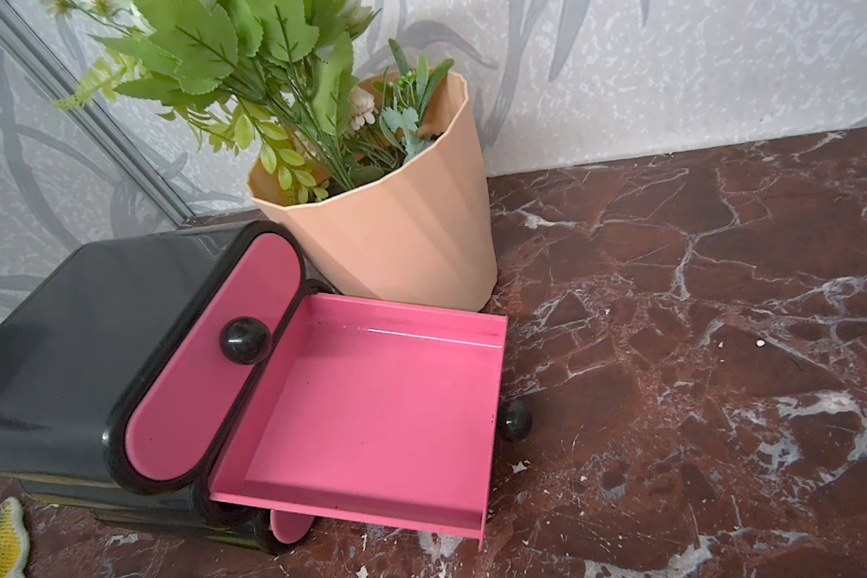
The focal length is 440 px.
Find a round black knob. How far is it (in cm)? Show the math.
Location: (245, 337)
Endpoints: (245, 317), (245, 364)
Apparent span = 364 - 317 = 47 px
Physical span ≈ 2.9 cm
Depth = focal length × physical span / apparent span = 440 × 2.9 / 47 = 27.1 cm
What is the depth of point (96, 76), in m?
0.312
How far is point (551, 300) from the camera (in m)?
0.453
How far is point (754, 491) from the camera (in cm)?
30.2
